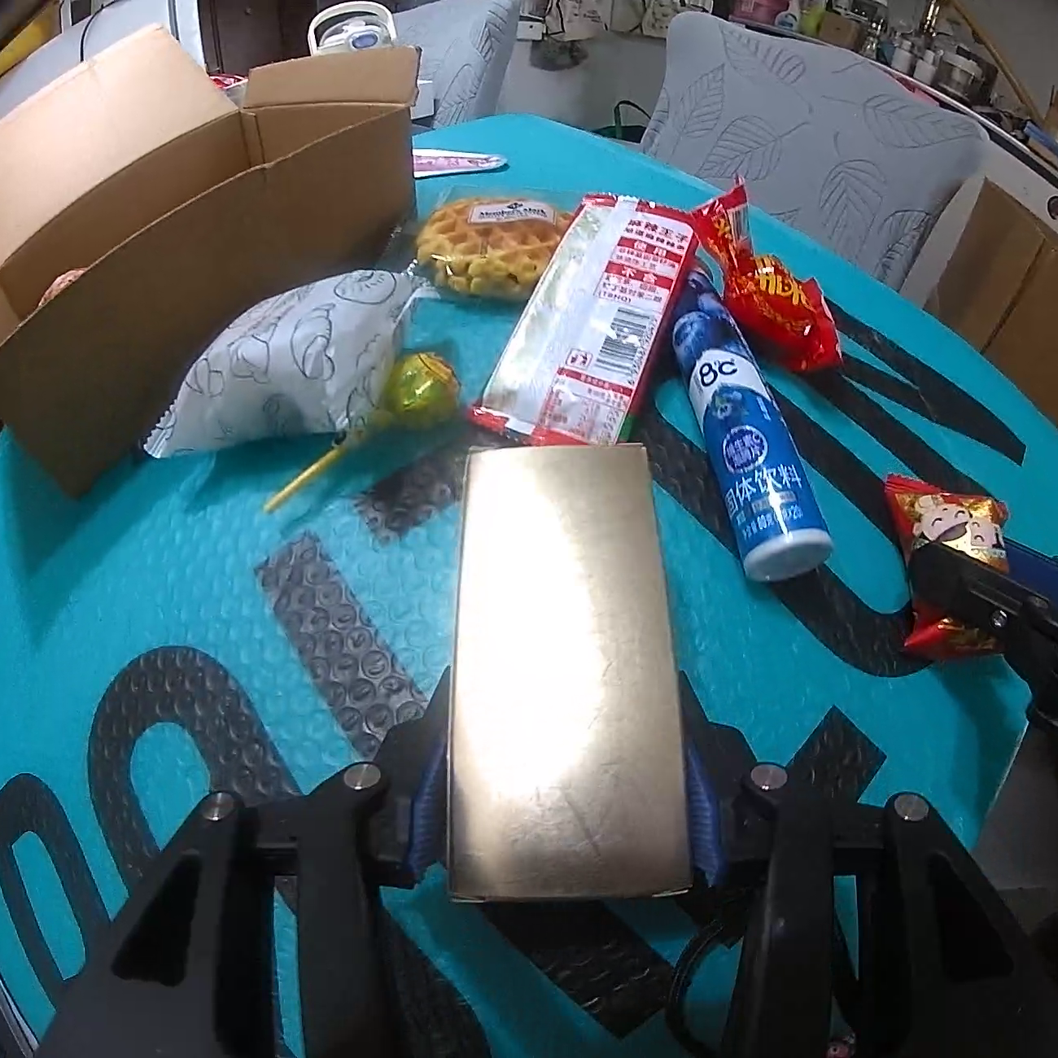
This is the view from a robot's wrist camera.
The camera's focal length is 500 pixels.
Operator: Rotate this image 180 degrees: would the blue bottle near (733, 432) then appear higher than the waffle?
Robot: yes
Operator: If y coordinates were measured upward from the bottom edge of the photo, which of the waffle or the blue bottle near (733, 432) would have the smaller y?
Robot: the blue bottle
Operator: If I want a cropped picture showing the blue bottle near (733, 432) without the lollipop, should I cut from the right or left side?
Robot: left
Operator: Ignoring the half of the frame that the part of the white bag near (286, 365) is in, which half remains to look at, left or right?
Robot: right
